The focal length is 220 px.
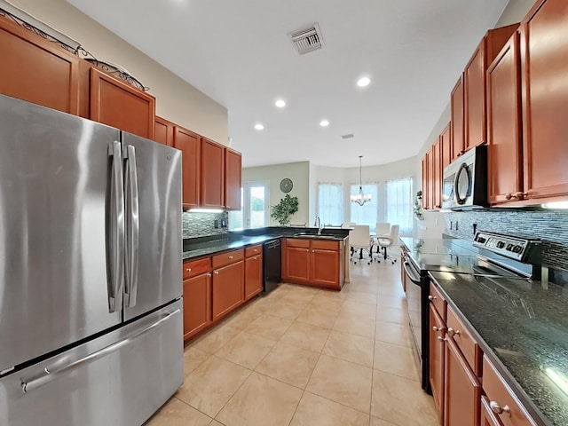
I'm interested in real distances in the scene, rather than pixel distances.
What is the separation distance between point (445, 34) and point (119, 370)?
3573mm

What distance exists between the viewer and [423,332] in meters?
1.64

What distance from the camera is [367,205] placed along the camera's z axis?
25.3 feet

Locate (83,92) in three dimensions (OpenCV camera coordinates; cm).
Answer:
(-124, -74, 137)

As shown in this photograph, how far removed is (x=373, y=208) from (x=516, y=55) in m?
6.84

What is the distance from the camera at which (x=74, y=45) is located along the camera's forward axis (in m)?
1.42

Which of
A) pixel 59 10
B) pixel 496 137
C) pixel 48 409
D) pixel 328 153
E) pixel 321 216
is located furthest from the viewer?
pixel 321 216

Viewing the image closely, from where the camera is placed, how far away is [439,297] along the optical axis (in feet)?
4.35

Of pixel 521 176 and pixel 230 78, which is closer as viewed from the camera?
pixel 521 176

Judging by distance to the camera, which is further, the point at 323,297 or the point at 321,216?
the point at 321,216

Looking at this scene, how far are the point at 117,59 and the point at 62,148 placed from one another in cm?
167

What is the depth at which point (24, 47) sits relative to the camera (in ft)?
3.66

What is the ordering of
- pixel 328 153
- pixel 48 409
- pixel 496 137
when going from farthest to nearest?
1. pixel 328 153
2. pixel 496 137
3. pixel 48 409

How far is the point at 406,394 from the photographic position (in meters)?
1.61

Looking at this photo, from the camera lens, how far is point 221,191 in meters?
2.99

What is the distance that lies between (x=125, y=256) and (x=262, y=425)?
1.33m

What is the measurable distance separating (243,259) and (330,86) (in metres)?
2.57

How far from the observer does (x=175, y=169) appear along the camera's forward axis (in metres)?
1.63

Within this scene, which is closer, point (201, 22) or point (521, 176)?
point (521, 176)

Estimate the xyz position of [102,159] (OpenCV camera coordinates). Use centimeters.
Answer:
(-96, -28, 118)

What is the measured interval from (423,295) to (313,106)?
297 centimetres

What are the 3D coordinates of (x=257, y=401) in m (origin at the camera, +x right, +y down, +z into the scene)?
(-0.18, 1.33, 1.56)

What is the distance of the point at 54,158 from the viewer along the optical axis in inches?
39.5
